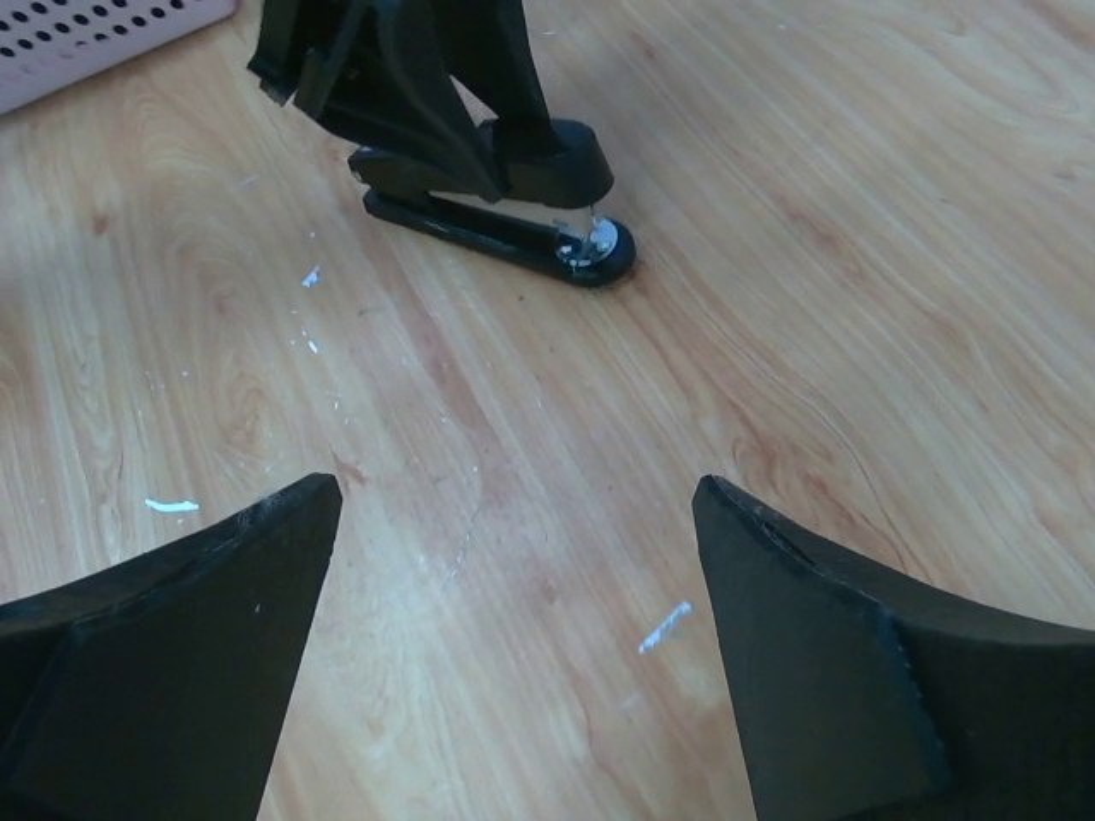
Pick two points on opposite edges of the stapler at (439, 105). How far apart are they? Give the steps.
Physical size ≈ 12.9 cm
Edges: (257, 44), (607, 163)
Size in the image = √((607 - 257)² + (163 - 44)²) = 370 px
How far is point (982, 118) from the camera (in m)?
0.291
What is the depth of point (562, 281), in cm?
31.5
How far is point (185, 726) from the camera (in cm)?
8.8
